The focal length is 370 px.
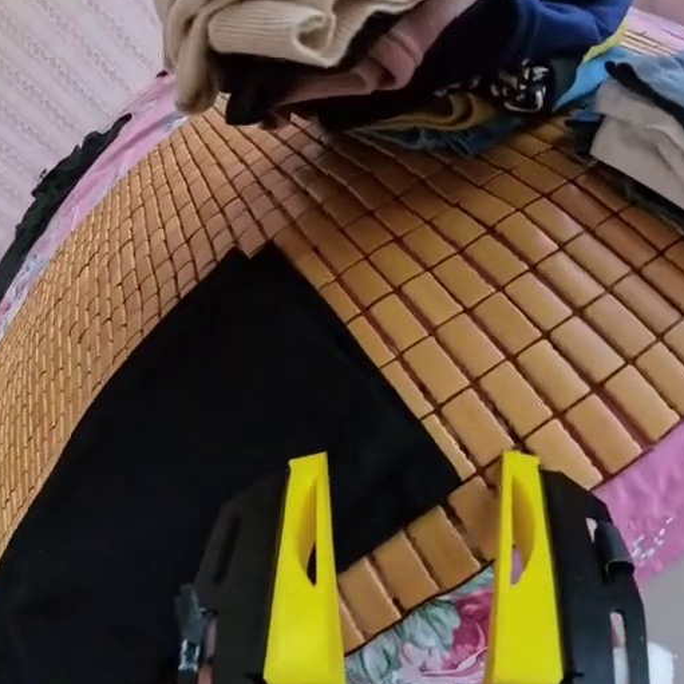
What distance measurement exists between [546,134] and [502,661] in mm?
385

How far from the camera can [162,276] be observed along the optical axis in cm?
43.2

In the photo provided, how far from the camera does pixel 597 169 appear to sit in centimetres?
25.0

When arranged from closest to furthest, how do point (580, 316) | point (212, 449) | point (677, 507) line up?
1. point (677, 507)
2. point (580, 316)
3. point (212, 449)

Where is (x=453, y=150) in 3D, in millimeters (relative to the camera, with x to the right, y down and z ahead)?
(91, -180, 323)

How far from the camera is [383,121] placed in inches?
13.06

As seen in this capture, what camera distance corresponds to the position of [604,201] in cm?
23.6

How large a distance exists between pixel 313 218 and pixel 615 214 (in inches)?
9.82

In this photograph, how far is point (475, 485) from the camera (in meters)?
0.185

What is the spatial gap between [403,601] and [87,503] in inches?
12.69

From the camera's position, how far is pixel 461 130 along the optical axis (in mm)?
285

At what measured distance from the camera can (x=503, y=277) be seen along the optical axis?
0.239 m

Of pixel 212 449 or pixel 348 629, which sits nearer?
pixel 348 629

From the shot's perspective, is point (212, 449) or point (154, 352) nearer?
point (212, 449)

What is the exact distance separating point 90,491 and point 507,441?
379 millimetres

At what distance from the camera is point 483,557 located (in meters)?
0.164

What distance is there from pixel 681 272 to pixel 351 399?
0.240m

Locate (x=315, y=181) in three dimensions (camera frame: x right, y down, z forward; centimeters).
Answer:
(-3.1, -16.5, 38.3)

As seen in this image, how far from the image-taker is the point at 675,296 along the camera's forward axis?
0.597ft

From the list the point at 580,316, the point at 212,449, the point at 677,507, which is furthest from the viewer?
the point at 212,449

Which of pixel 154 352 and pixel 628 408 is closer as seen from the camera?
pixel 628 408

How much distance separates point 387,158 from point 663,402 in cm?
31.4

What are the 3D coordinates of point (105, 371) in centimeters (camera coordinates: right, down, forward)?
(-28.0, 1.7, 40.9)
